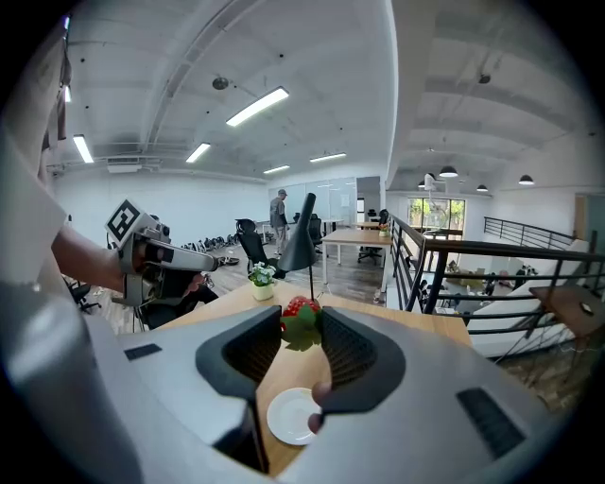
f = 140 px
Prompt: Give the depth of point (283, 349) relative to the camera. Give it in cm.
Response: 41.6 cm.

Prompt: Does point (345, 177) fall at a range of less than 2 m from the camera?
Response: nope

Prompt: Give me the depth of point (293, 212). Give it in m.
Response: Its depth is about 5.814 m.

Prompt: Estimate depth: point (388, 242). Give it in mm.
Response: It's 1667 mm away.

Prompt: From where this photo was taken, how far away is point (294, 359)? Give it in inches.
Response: 14.8 in.

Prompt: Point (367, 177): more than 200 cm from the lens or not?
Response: yep

